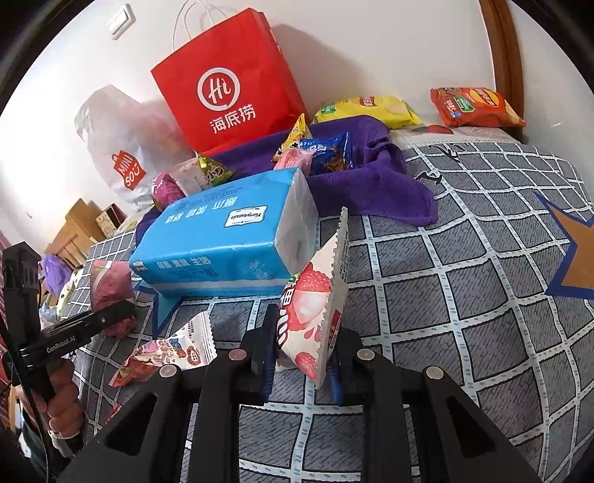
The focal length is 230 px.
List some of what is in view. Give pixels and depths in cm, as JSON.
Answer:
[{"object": "checked bedcover", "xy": [464, 298], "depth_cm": 10.9}, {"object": "lychee pack", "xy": [315, 311], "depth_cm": 8.6}]

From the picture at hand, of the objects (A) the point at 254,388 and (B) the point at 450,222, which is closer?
(A) the point at 254,388

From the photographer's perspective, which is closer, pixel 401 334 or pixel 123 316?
pixel 401 334

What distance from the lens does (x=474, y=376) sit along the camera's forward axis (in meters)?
0.078

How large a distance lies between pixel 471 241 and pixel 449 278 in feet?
0.125

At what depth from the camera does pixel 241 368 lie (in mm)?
72

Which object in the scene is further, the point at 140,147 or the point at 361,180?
the point at 140,147

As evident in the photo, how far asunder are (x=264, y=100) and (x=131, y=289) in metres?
0.331

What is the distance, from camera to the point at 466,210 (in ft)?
0.489

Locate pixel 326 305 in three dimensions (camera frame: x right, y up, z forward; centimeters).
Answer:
(0.9, -2.0, 8.4)

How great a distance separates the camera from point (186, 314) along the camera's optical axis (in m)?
0.172

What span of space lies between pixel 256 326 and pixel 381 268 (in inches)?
3.61

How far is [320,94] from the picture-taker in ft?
1.251

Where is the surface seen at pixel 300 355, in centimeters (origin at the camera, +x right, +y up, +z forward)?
(0.0, -3.9, 8.1)

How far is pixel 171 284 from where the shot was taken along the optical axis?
17.2 cm

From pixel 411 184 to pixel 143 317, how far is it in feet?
0.916

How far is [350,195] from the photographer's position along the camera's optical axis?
182 millimetres

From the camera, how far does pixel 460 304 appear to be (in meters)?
0.108
